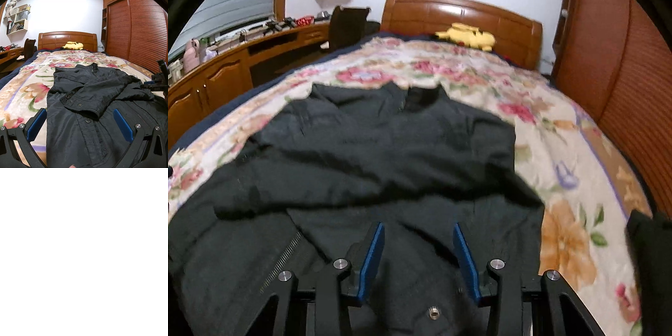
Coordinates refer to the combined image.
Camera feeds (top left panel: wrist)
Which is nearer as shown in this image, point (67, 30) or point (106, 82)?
point (106, 82)

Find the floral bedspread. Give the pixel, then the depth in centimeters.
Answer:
(21, 90), 27.8 centimeters

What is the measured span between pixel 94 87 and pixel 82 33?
5.626 ft

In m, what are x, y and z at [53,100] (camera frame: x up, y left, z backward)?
(-0.055, 0.102, -0.245)

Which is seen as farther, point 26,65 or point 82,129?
point 26,65

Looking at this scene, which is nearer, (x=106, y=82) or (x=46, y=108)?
(x=46, y=108)

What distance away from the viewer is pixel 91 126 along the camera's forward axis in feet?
0.542

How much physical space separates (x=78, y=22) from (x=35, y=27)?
975mm

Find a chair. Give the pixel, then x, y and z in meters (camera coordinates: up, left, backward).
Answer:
[29,48], at (0.571, 0.831, -0.938)

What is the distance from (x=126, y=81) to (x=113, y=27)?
147.4 centimetres

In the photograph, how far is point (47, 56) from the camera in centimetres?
103.9

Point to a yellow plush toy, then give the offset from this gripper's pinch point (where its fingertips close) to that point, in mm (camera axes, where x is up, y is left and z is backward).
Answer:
(73,46), offset (798, 190, -1334)

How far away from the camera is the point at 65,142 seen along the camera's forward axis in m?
0.120

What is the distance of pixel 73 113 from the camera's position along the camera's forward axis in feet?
0.677

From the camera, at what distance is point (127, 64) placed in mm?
790

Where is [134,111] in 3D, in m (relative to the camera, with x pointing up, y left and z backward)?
(-0.082, -0.159, -0.202)

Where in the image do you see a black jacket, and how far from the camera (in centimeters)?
(94,93), 27.7 centimeters

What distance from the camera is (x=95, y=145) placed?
0.117 meters

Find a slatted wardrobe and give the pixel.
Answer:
(140, 36)

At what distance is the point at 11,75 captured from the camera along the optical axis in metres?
0.408

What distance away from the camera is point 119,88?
30.3 centimetres

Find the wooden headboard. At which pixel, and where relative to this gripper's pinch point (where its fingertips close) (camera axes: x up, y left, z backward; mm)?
(67, 38), offset (1022, 330, -1388)

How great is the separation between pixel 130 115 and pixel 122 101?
8.2 centimetres
